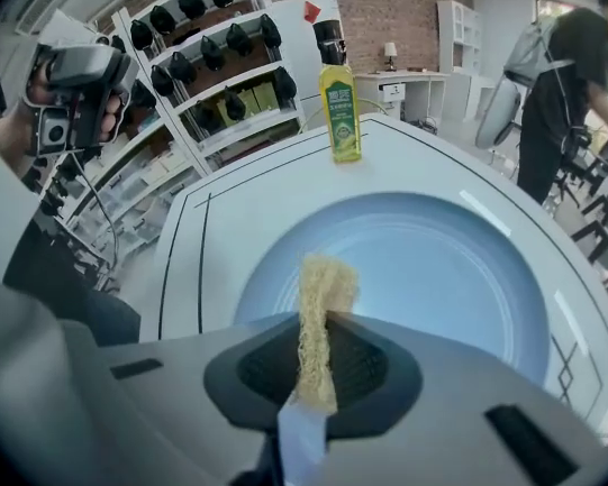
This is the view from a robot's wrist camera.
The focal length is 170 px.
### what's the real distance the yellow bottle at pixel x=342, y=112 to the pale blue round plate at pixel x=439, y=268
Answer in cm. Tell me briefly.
Somewhere around 22.4 cm.

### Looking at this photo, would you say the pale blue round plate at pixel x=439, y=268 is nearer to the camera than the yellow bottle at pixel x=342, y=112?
yep

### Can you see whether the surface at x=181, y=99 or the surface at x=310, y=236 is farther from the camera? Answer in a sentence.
The surface at x=181, y=99 is deeper.

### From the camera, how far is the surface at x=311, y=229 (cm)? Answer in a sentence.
That's 17.2 cm.

